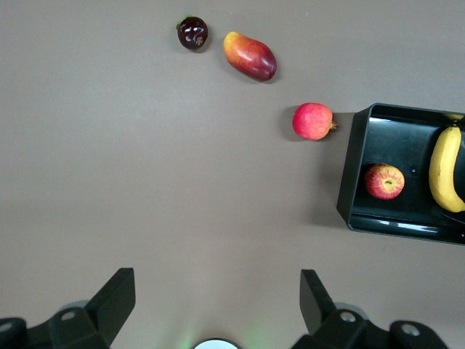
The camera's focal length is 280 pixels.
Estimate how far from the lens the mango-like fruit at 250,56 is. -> around 0.542 metres
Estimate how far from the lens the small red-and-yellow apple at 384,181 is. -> around 0.558 metres
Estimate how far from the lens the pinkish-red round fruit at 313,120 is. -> around 0.543 metres
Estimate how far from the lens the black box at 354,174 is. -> around 0.543 metres
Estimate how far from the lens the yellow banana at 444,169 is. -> around 0.574 metres
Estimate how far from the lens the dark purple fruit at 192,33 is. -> around 0.549 metres
